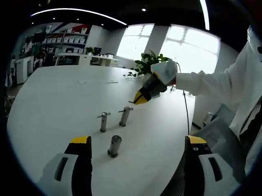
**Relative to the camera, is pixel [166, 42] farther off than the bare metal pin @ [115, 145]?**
Yes

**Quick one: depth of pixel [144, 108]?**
Roughly 42.2 cm

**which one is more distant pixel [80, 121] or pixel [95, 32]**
Pixel [95, 32]

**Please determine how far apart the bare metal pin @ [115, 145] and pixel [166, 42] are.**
Roughly 304.0 cm

